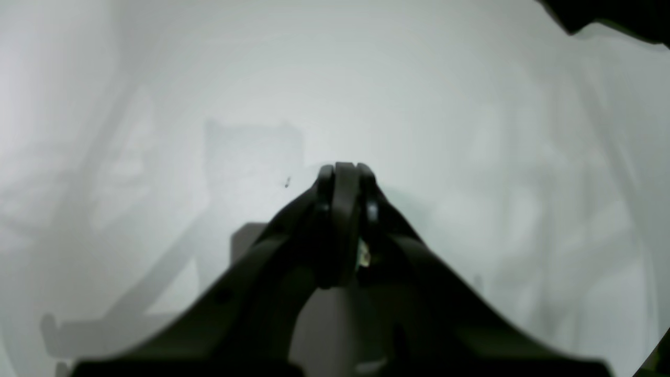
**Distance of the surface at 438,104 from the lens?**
0.13 meters

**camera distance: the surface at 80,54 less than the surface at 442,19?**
Yes

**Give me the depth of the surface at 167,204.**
0.11 meters

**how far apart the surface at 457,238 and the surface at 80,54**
0.17 meters

